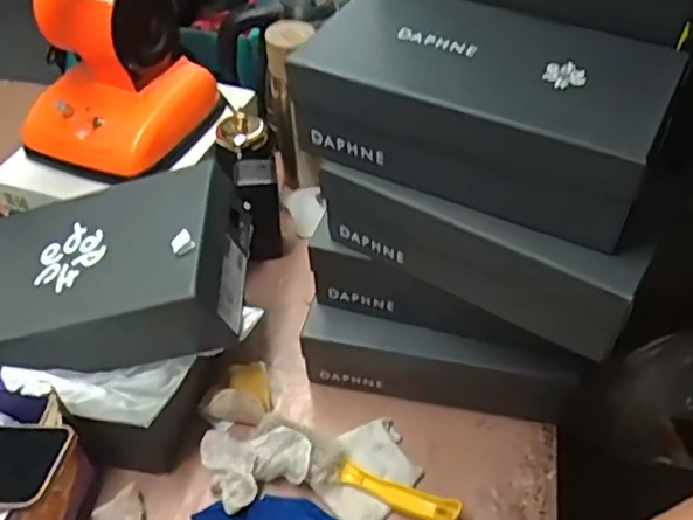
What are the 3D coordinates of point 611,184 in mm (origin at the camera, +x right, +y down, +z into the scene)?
(195, -56, 487)

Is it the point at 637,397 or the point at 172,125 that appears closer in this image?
the point at 172,125

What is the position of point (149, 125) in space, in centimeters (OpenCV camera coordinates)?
(-27.0, -18.4, 98.0)

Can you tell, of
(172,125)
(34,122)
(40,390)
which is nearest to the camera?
(40,390)

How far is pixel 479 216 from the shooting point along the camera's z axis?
0.573m

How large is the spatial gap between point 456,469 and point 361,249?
0.841 feet

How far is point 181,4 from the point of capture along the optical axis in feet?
3.766

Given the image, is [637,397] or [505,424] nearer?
[505,424]

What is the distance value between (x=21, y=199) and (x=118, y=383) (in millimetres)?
313

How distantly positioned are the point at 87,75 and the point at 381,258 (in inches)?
17.71

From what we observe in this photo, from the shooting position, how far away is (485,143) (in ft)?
1.699

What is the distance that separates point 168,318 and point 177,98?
16.37 inches

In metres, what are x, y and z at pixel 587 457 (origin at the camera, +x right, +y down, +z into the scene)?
(0.364, 0.299, 0.990)

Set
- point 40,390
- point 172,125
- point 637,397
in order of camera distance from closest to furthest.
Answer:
point 40,390 → point 172,125 → point 637,397

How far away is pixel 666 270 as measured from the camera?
43.52 inches

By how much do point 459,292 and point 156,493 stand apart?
0.379 meters

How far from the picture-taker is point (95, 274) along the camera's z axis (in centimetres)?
69.6

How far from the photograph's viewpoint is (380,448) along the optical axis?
0.719m

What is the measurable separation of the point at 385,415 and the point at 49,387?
1.133 ft

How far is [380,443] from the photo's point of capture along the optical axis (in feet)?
2.370

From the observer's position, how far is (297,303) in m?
0.879

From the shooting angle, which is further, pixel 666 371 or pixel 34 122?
pixel 666 371

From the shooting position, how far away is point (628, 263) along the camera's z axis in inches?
20.61
